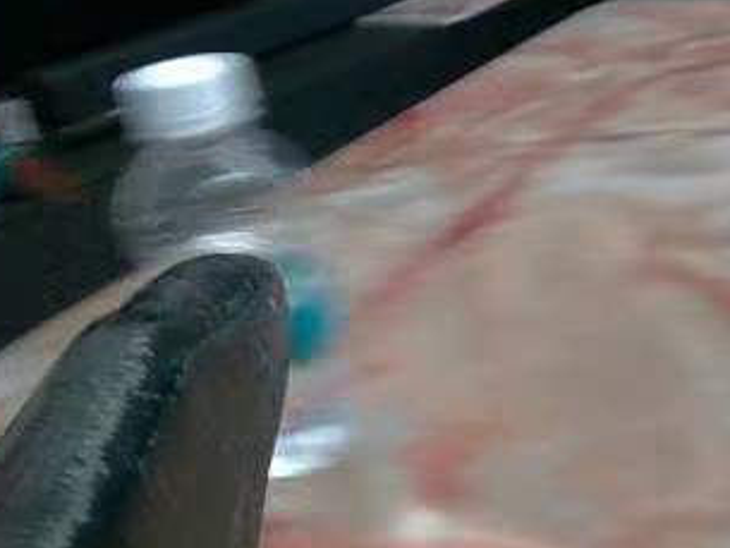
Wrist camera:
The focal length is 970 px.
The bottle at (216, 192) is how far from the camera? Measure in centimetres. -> about 29.1 cm
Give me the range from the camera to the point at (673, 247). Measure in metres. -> about 0.419 m
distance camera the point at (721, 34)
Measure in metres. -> about 0.719 m
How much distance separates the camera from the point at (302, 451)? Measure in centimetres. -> about 32.3 cm
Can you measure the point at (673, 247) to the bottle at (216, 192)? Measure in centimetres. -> about 21.9 cm
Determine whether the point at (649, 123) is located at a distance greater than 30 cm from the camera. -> yep
